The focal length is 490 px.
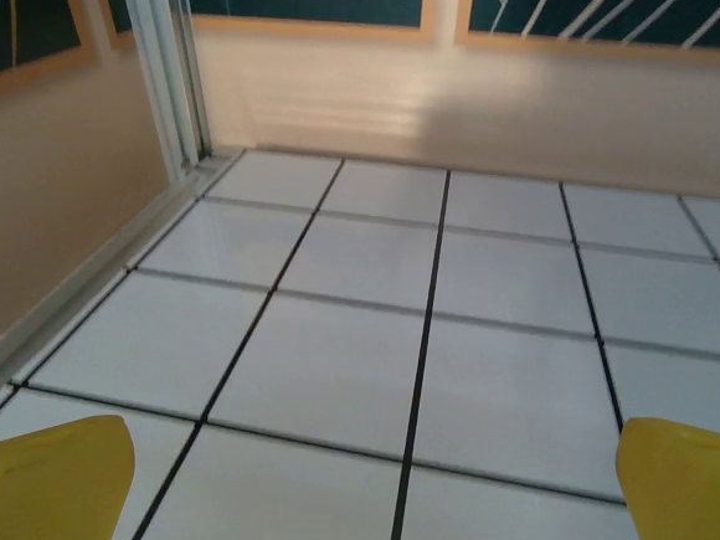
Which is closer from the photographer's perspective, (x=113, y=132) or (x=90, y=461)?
(x=90, y=461)

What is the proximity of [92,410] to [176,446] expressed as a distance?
0.051 m

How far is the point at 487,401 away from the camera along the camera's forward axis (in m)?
0.248

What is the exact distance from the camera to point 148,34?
0.439 meters

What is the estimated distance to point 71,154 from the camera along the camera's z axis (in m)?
0.374

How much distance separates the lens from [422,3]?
1.353 ft

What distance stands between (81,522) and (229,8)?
470mm

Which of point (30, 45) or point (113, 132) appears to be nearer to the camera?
point (30, 45)

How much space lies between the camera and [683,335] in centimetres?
28.7

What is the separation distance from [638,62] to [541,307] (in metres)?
0.250

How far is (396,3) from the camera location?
417 millimetres

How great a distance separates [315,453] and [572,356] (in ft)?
0.497

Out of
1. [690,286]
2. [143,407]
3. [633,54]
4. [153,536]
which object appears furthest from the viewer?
[633,54]

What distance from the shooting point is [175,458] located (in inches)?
8.76

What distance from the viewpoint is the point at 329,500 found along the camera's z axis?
208mm

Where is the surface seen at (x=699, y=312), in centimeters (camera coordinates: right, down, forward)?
(21.3, 2.7, 30.3)

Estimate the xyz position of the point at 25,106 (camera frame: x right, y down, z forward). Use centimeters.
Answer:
(-22.9, -11.2, 33.4)

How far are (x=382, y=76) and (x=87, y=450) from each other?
0.431 meters

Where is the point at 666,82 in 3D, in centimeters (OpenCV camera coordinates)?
(25.9, -15.9, 40.6)

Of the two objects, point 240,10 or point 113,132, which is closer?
point 113,132

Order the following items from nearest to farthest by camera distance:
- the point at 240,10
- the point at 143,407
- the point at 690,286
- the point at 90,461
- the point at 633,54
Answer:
the point at 90,461 → the point at 143,407 → the point at 690,286 → the point at 633,54 → the point at 240,10

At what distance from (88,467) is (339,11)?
0.436 metres

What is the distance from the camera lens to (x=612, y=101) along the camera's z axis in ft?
1.383
